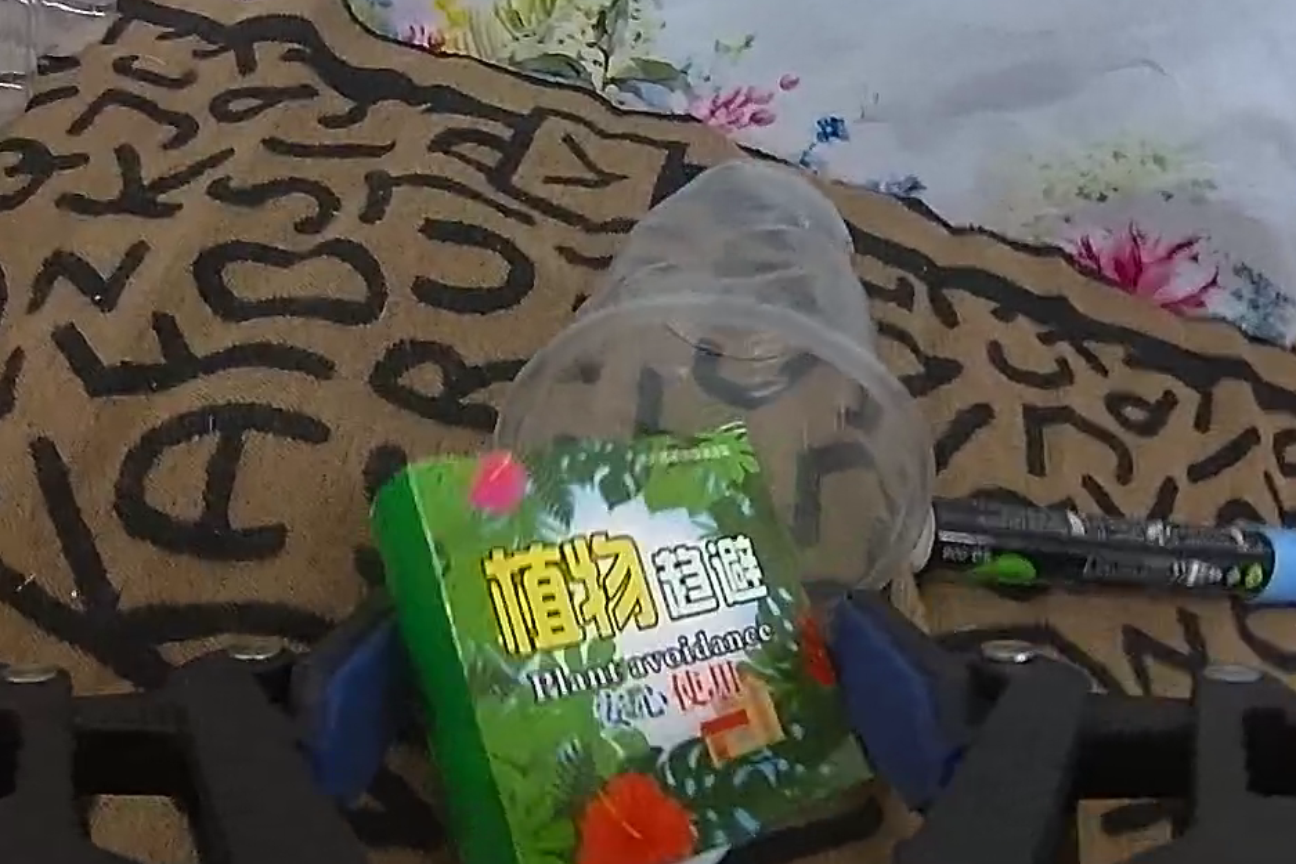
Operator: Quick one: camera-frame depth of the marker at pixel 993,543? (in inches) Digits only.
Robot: 7.3
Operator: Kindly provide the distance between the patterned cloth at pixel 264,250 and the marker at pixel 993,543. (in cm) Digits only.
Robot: 15.7
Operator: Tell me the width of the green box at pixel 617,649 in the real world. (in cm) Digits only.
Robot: 5.2
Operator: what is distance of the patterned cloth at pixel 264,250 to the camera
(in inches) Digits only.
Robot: 8.0
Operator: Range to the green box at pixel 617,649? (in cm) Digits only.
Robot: 12.9
